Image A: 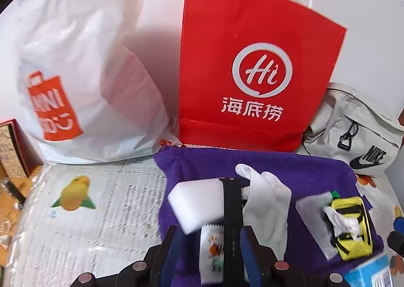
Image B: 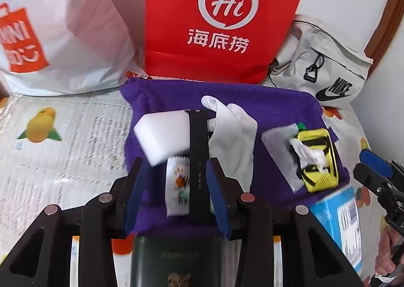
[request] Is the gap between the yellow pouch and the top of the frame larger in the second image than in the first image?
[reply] no
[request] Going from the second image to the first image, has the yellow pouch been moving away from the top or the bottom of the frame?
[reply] the top
